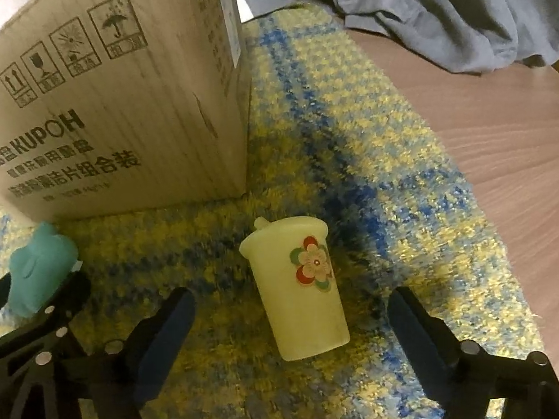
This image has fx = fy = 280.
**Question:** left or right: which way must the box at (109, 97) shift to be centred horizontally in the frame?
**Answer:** right

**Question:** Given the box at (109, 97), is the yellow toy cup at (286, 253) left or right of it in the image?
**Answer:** right

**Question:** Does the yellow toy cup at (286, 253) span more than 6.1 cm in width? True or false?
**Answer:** false

